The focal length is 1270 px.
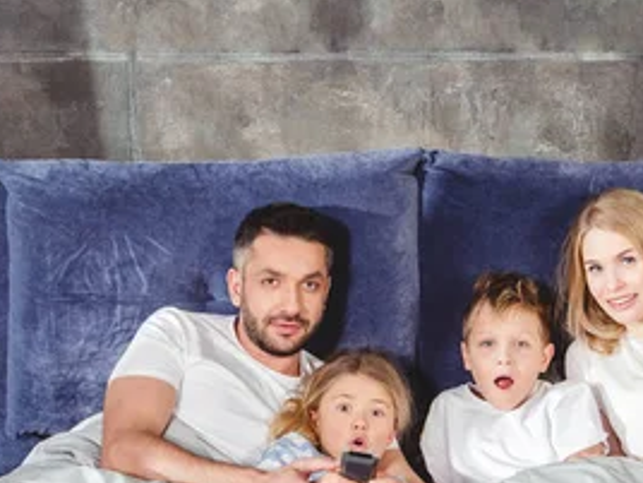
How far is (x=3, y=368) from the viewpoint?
2589 millimetres

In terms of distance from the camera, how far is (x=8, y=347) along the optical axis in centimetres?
254

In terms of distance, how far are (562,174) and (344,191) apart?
0.42m

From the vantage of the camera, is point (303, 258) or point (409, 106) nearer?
point (303, 258)

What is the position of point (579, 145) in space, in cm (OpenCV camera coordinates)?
(55, -21, 270)

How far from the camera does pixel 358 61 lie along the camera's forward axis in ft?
8.93

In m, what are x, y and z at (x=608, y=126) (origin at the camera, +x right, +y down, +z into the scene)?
(0.61, -0.25, 2.68)

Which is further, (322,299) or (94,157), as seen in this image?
(94,157)

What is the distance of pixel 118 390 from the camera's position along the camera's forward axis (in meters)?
2.31

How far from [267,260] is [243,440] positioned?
0.33 m

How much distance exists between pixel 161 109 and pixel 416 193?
2.16 feet

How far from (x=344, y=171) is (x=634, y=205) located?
0.56 m

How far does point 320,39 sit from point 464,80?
0.32 meters

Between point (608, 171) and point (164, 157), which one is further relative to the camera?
point (164, 157)

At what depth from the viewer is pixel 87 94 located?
281cm

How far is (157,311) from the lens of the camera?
7.93ft

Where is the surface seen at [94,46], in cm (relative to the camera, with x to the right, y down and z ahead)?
(-48, -41, 278)

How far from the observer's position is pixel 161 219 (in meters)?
2.43

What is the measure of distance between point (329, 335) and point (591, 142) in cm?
74

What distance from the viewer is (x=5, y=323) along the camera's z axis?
260 centimetres

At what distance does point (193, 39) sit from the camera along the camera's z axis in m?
2.76
